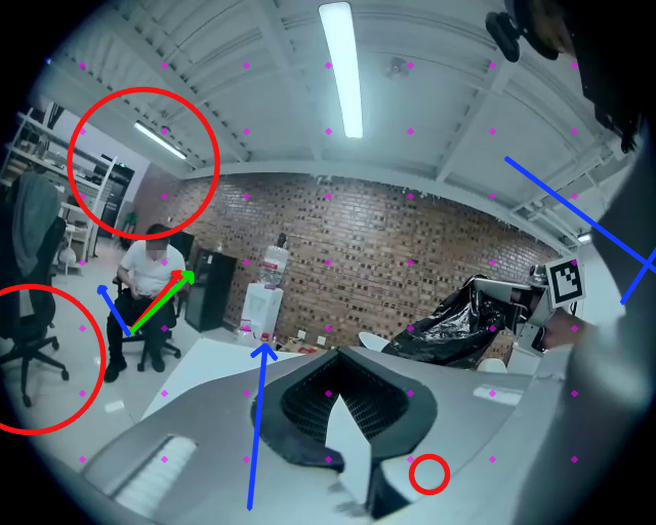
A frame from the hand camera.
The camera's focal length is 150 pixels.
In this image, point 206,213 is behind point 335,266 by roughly forty-nine centimetres.
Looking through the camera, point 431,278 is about one hundred fifty-five centimetres away.
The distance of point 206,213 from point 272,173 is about one hundred forty-one centimetres.
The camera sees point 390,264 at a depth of one hundred sixty-five centimetres.
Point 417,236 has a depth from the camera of one hundred sixty-three centimetres.
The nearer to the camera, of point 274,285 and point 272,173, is point 274,285.
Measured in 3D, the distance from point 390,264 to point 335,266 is sixty-one centimetres.
